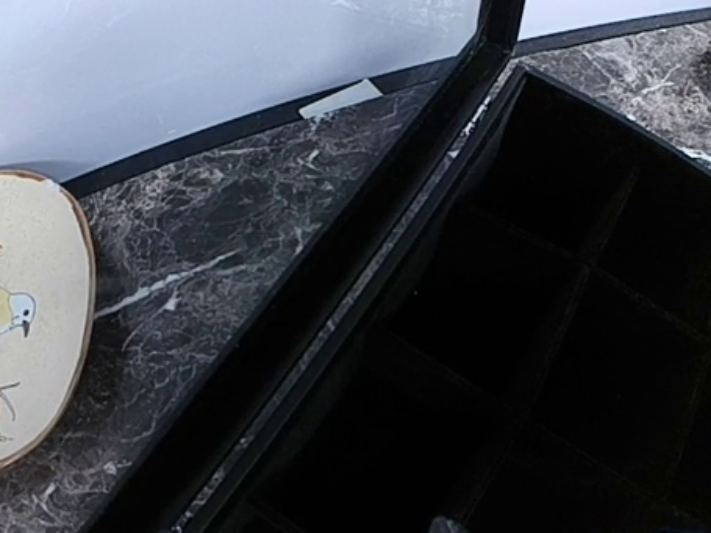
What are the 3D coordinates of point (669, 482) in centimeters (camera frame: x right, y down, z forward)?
(14.6, 9.7, 20.4)

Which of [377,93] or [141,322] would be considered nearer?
[141,322]

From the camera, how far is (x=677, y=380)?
231 millimetres

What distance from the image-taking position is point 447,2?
35.9cm

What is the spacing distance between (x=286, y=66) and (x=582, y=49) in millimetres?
259

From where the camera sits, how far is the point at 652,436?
222 mm

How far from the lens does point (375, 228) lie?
8.81 inches

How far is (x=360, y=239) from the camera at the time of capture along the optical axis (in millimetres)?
219

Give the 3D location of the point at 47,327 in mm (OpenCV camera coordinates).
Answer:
(-165, 33, 255)

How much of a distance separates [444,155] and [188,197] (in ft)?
0.521

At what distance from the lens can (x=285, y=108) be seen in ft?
1.191

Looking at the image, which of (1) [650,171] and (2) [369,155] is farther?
(2) [369,155]

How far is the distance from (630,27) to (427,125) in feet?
1.148

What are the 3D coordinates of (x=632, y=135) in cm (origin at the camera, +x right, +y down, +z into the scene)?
(15.4, -7.2, 26.5)

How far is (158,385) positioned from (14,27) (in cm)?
20.9

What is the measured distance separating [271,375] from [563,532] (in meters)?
0.139

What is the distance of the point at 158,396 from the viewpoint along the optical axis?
0.840ft

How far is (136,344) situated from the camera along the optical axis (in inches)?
10.56

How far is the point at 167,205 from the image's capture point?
0.310m

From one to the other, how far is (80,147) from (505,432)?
0.307 metres

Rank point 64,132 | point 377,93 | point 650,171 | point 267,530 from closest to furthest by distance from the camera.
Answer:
point 267,530, point 650,171, point 64,132, point 377,93

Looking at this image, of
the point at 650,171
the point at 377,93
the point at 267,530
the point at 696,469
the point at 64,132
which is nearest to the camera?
the point at 267,530
